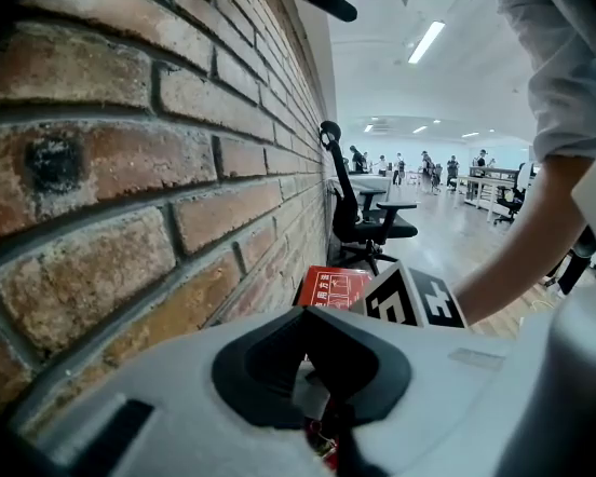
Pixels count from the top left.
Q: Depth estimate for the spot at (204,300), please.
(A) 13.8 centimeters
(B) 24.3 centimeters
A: A
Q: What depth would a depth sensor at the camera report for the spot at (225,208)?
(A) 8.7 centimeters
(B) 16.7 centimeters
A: B
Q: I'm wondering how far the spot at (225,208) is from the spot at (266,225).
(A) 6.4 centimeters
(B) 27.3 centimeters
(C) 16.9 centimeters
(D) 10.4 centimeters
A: D
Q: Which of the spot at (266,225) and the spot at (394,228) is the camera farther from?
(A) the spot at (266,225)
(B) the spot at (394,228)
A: B
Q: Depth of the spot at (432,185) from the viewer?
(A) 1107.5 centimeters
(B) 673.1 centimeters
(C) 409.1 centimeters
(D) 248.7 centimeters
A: C
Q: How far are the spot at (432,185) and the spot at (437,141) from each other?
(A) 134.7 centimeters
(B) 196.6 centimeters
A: A
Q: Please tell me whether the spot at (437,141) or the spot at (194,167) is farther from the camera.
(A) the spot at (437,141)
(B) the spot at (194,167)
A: A
